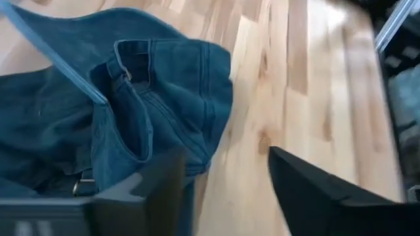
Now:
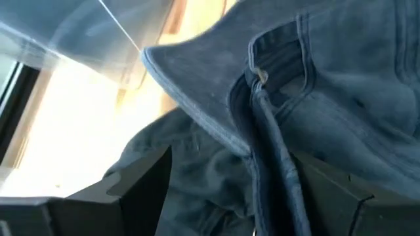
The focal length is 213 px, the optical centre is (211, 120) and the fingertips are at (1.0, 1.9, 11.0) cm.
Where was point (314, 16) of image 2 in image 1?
[159, 42]
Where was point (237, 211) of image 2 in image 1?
[66, 168]
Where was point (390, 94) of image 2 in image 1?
[194, 101]
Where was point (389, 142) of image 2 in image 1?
[187, 130]
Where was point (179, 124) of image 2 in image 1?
[23, 88]
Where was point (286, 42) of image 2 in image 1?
[138, 54]
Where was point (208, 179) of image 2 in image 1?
[43, 138]
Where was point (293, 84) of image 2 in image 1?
[141, 82]
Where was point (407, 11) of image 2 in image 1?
[205, 55]
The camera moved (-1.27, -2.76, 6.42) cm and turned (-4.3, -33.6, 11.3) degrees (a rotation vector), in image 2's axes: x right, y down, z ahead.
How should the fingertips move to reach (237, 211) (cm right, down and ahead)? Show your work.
In image 1: (66, 168)
Lens distortion: small
Without the rotation = (66, 168) rotated by (4.3, 33.6, -11.3) degrees = (217, 156)
Shift in y = 156 − 211 = -55 px
Pixels from centre = 156 − 120 = 36 px
Depth = (focal length × move down − pixels from centre × move ahead) / shift = (213 × (-2.76) − 36 × 6.42) / (-55) = (-587.88 − 231.12) / (-55) = -819 / (-55) = 14.9 cm
Right of the camera = (x − centre x) × depth / focal length = (237 − 211) × 14.9 / 213 = 1.8 cm
Down from the camera = (y − centre y) × depth / focal length = (211 − 120) × 14.9 / 213 = 6.4 cm
Offset = (right, down, depth) − fingertips = (1.8, 6.4, 14.9) − (1.0, 1.9, 11.0) = (0.8, 4.5, 3.9) cm
Would closing now pinch that exact spot? no
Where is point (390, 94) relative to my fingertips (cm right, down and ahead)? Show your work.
In image 1: (194, 101)
Lens distortion: small
Without the rotation = (194, 101) rotated by (4.3, 33.6, -11.3) degrees = (323, 71)
Shift in x = 323 − 390 = -67 px
Pixels from centre = 323 − 211 = 112 px
Depth = (focal length × move right − pixels from centre × move ahead) / shift = (213 × (-1.27) − 112 × 6.42) / (-67) = (-270.51 − 719.04) / (-67) = -989.55 / (-67) = 14.8 cm
Right of the camera ≈ 12.6 cm
Down from the camera ≈ -1.9 cm
Offset = (right, down, depth) − fingertips = (12.6, -1.9, 14.8) − (1.0, 1.9, 11.0) = (11.6, -3.8, 3.8) cm
Would closing now pinch that exact spot? no
